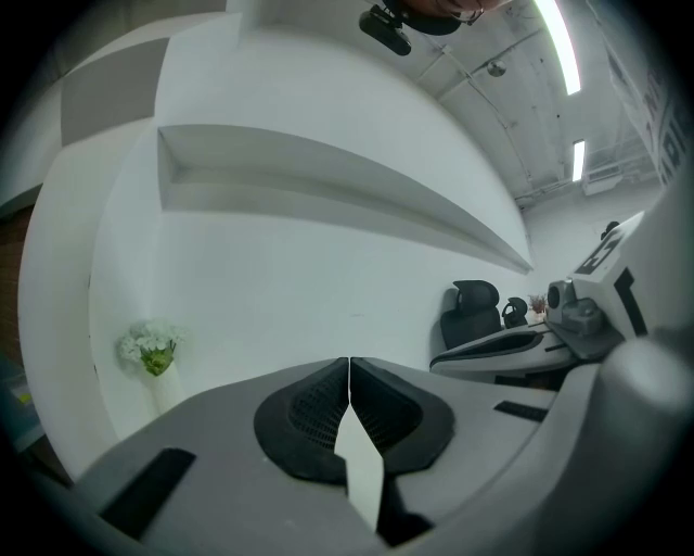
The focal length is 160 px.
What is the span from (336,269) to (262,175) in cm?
37.5

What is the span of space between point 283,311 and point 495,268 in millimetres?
1757

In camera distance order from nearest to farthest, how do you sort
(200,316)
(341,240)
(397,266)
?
(200,316) < (341,240) < (397,266)

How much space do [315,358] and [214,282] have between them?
1.074ft

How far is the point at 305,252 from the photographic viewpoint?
456mm

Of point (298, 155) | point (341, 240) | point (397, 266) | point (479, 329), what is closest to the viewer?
point (298, 155)

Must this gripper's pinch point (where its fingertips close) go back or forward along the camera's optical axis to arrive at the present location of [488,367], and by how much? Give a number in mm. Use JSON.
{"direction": "back", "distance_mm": 34}

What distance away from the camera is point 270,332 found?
1.245 ft

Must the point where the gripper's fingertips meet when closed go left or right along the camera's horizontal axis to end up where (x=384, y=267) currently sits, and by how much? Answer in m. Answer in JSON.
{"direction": "right", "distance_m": 0.124}

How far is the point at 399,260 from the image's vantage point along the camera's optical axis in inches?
24.56

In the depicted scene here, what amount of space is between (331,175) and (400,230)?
0.351 m

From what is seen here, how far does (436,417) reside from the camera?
4.3 centimetres

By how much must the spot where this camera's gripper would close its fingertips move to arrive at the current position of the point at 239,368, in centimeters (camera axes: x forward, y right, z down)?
(21.7, -27.5, 17.2)

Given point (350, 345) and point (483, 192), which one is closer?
point (350, 345)

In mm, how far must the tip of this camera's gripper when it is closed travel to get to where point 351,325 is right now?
390

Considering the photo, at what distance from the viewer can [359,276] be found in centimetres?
52.6

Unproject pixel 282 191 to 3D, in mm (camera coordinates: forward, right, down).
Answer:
(446, -199, -260)

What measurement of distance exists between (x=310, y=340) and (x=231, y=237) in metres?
0.347

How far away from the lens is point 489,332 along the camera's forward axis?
724 millimetres

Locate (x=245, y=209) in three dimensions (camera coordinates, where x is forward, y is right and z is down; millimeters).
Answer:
(392, -283, -189)

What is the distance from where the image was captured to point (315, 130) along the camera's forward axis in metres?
0.332

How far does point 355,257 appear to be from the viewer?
529 millimetres

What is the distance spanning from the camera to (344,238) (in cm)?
52.0

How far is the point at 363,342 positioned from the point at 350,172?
542 mm

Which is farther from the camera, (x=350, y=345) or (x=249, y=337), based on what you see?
(x=350, y=345)

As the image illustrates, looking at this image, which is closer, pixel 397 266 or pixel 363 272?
pixel 363 272

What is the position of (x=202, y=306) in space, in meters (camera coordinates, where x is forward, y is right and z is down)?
(0.312, -0.348, 0.071)
